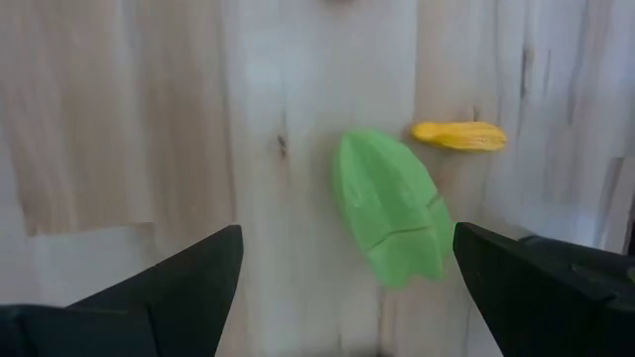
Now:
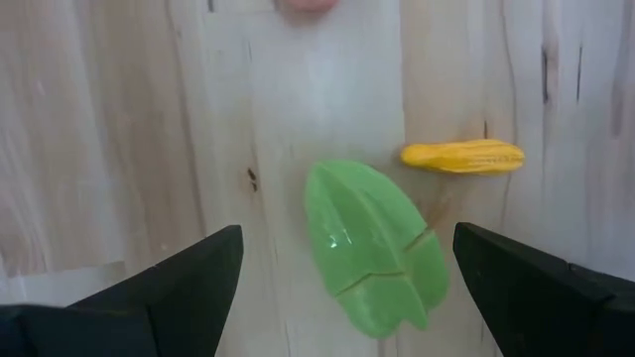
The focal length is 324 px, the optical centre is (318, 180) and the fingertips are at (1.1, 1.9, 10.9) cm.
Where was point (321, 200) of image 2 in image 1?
[354, 165]
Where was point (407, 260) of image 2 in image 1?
[431, 216]
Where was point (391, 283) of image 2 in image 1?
[414, 238]
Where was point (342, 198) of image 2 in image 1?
[374, 164]
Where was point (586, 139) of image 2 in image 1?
[548, 129]
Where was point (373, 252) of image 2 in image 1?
[399, 211]
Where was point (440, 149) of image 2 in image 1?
[445, 127]
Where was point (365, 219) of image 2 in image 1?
[392, 182]
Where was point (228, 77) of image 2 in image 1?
[264, 49]
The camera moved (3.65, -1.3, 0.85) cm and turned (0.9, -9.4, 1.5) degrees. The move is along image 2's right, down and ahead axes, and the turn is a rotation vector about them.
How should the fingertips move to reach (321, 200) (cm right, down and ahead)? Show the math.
Match in image 1: (354, 165)
Lens distortion: small
Corrected for the turn = (354, 165) rotated by (-0.9, 9.4, -1.5) degrees = (409, 168)
Parallax in x = 409 - 321 = 88 px
Pixels from centre = 409 - 318 = 91 px
Depth = (focal length × move right - pixels from centre × move ahead) / parallax = (324 × 3.65 - 91 × 0.85) / 88 = (1182.6 - 77.35) / 88 = 1105.25 / 88 = 12.6 cm
Right of the camera = (x - centre x) × depth / focal length = (321 - 318) × 12.6 / 324 = 0.1 cm
Down from the camera = (y - centre y) × depth / focal length = (200 - 180) × 12.6 / 324 = 0.8 cm
From the fingertips = (right, down, depth) - fingertips = (0.1, 0.8, 12.6) - (1.1, 1.9, 10.9) = (-1.0, -1.1, 1.7) cm
Between the fingers? no
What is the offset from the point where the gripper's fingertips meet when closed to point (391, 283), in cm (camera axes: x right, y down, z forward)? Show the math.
Match in image 1: (414, 238)
Lens distortion: small
Corrected for the turn = (414, 238) rotated by (-0.9, 9.4, -1.5) degrees = (477, 244)
Parallax in x = 477 - 391 = 86 px
Pixels from centre = 477 - 318 = 159 px
Depth = (focal length × move right - pixels from centre × move ahead) / parallax = (324 × 3.65 - 159 × 0.85) / 86 = (1182.6 - 135.15) / 86 = 1047.45 / 86 = 12.2 cm
Right of the camera = (x - centre x) × depth / focal length = (391 - 318) × 12.2 / 324 = 2.7 cm
Down from the camera = (y - centre y) × depth / focal length = (283 - 180) × 12.2 / 324 = 3.9 cm
From the fingertips = (right, down, depth) - fingertips = (2.7, 3.9, 12.2) - (1.1, 1.9, 10.9) = (1.6, 2.0, 1.3) cm
Between the fingers? no
